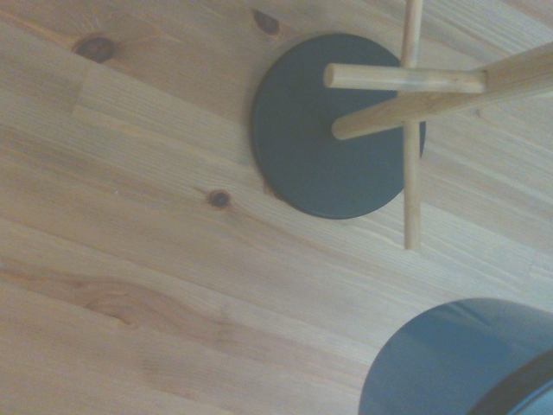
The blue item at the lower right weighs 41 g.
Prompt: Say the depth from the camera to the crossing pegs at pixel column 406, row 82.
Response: 0.228m.

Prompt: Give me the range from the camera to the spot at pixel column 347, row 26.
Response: 0.459m.

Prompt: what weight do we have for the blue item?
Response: The blue item weighs 41 g.

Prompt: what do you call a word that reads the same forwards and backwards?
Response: A palindrome

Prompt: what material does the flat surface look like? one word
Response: Wood

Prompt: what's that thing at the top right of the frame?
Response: It's a stand with a pale post and crossing pegs on a round dark base, like a mug tree.

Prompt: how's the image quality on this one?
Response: It's a bit soft and hazy with low contrast, but the main shapes are still clear.

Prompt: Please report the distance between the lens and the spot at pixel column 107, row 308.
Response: 0.431m.

